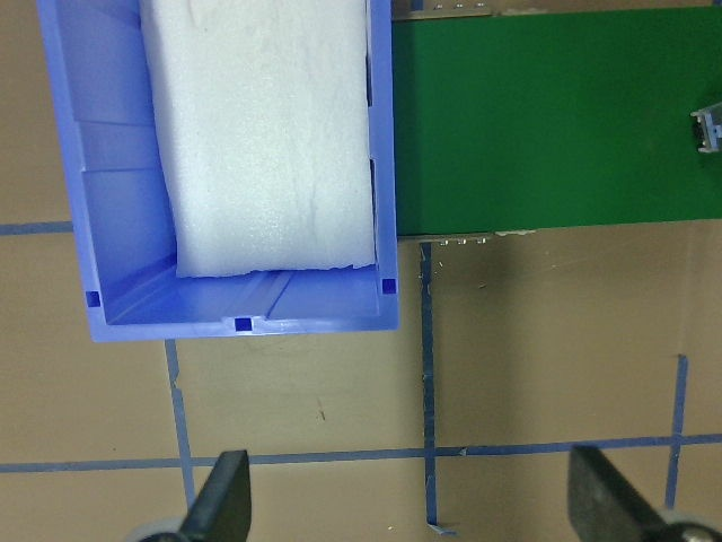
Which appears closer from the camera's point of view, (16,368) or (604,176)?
(604,176)

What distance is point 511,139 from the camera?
0.38 meters

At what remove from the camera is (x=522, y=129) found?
1.235 ft

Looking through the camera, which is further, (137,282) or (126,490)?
(126,490)

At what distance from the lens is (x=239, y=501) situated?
135mm

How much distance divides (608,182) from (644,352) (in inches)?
7.62

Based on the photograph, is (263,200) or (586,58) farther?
(263,200)

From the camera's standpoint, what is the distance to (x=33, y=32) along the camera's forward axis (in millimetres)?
424

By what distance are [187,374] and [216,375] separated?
0.087 ft

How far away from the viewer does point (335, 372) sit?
49.2cm

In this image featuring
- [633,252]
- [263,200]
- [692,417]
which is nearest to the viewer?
[263,200]

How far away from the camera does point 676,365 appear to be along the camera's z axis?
19.29 inches

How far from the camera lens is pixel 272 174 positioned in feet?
1.38

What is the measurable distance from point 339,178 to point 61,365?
31.8 centimetres

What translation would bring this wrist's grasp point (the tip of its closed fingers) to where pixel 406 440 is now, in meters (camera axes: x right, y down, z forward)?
(0.029, 0.105, 0.347)

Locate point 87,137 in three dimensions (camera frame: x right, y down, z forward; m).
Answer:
(-0.171, -0.084, 0.324)

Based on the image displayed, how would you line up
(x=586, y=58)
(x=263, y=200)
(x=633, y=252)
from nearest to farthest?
(x=586, y=58), (x=263, y=200), (x=633, y=252)

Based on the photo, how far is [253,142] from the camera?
414 millimetres

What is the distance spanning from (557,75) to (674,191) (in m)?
0.12

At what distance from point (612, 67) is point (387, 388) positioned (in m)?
0.32

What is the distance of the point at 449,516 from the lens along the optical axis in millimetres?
527

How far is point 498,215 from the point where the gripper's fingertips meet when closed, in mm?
263

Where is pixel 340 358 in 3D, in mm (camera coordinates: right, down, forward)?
(-22, 80, 489)

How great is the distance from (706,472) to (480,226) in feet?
1.20

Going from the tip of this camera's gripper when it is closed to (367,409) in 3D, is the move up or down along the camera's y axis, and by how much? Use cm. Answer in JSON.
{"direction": "down", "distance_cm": 7.3}

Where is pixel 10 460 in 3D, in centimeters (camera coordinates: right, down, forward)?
(-34.9, 18.5, 51.4)

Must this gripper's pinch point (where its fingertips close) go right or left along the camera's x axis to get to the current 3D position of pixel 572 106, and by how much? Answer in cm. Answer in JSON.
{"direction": "right", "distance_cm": 13.7}
